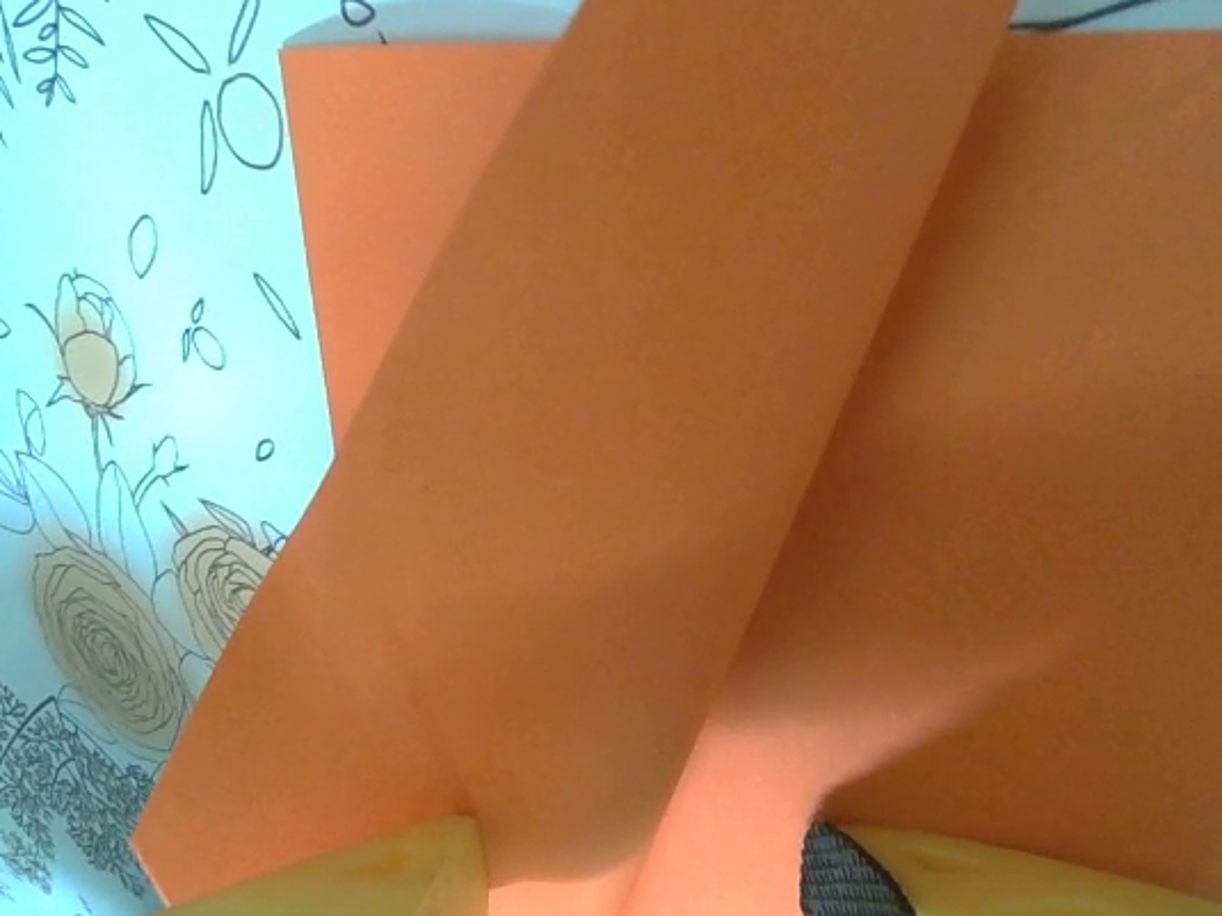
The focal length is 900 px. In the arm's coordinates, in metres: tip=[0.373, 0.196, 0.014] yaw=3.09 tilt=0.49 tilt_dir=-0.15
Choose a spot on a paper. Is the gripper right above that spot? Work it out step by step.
Paper: at (1074, 544)
Going straight down, the gripper lands at: (669, 850)
Error right in the image ~ 0.032 m
Error up in the image ~ 0.040 m
Image right, in the arm's axes = (cos(yaw), sin(yaw)) = (cos(3.09), sin(3.09)) = (-0.999, 0.052)
Image up, in the arm's axes = (-sin(yaw), cos(yaw)) = (-0.052, -0.999)
Move = error right * image right + error up * image up = 0.032 * (-0.999, 0.052) + 0.040 * (-0.052, -0.999) = (-0.034, -0.038) m
Target = tip + move = (0.373, 0.196) + (-0.034, -0.038) = (0.339, 0.158) m
Length of the move = sqrt((-0.034)**2 + (-0.038)**2) = 0.051 m
Lined up (within 0.02 m)? 0.051 >= 0.02, so no
